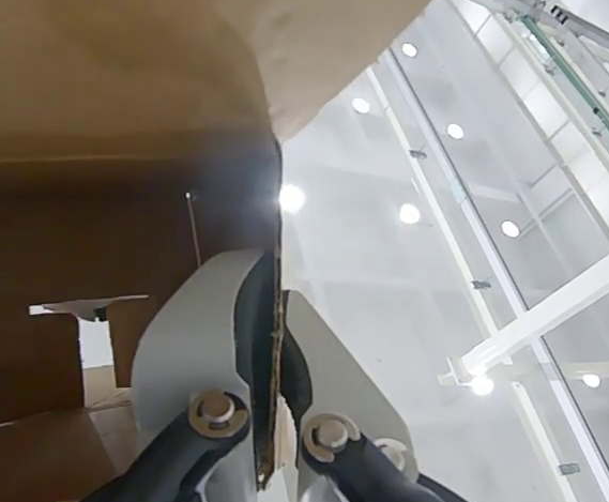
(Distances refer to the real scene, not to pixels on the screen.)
Please compute the straight-line distance between the spot at pixel [314, 232] and the spot at pixel [179, 244]. No need to be exact.
5.1 metres
Less than 16 metres from the camera: is that where the spot at pixel [516, 61] is? Write 1 for yes and 0 for no.
1
Would you say the spot at pixel [361, 326] lies more than 2.1 metres from where the camera is? Write 1 for yes and 0 for no.
1
How much distance lies between the spot at pixel [400, 193] and the spot at pixel [361, 326], point to point? No need to be exact.
1.7 metres
the depth at the spot at pixel [314, 232]? No need to be exact.
5.2 metres
How far does the spot at pixel [400, 193] lie from the point of view of this shot? No need to be exact.
5.7 metres
What distance separates the spot at pixel [516, 61] from the spot at pixel [423, 84]? No need to be exact.
1.3 metres
What depth does the camera see the spot at pixel [423, 84] at? No need to be exact.
6.8 metres
